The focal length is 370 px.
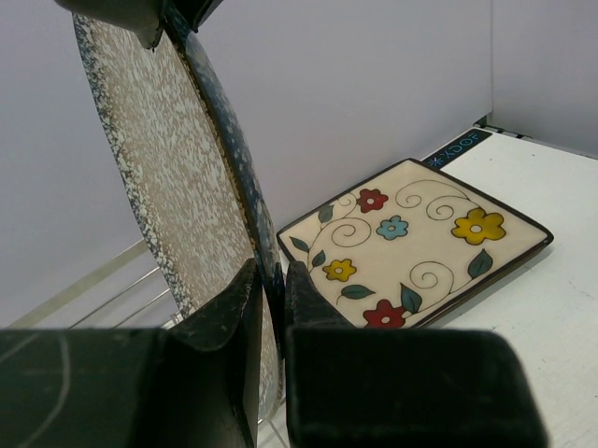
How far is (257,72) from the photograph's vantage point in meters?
0.37

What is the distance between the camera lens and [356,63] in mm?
411

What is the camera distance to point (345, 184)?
1.577 feet

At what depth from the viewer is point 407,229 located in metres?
0.40

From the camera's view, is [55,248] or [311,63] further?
[311,63]

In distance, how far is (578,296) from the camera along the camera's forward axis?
29.6cm

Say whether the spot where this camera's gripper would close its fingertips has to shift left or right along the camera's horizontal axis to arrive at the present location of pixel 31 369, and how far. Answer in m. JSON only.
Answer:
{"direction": "left", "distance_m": 0.018}

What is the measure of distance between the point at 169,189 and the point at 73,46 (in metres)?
0.17

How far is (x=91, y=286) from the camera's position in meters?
0.38

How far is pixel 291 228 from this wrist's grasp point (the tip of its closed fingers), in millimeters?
312

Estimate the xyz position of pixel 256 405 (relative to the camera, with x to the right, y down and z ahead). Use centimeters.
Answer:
(-0.9, 4.5, 9.3)

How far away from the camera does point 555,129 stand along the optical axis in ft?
1.54

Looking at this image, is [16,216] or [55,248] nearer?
[16,216]

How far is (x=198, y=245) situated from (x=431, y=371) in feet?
0.63

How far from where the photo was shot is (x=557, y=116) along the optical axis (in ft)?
1.51

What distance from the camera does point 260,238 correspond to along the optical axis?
11.1 cm

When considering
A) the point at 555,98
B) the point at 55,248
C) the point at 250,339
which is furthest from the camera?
the point at 555,98

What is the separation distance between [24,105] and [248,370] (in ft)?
1.06

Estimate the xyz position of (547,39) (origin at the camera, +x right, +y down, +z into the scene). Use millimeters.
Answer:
(299, -220, 425)

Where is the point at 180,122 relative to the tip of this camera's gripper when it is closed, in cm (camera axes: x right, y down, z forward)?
(-4.6, -6.5, 2.0)

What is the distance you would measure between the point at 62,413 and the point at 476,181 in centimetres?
47.8

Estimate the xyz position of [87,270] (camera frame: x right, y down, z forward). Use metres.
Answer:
(-0.211, 0.044, 0.376)

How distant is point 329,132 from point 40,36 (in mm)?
286

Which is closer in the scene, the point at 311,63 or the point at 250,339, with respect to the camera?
the point at 250,339

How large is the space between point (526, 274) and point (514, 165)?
0.560 feet

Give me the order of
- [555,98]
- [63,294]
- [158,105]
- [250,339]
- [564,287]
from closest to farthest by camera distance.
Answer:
1. [250,339]
2. [158,105]
3. [564,287]
4. [63,294]
5. [555,98]

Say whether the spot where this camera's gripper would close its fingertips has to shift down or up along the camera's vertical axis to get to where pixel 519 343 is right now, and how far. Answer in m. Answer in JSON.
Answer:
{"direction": "down", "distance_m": 0.074}
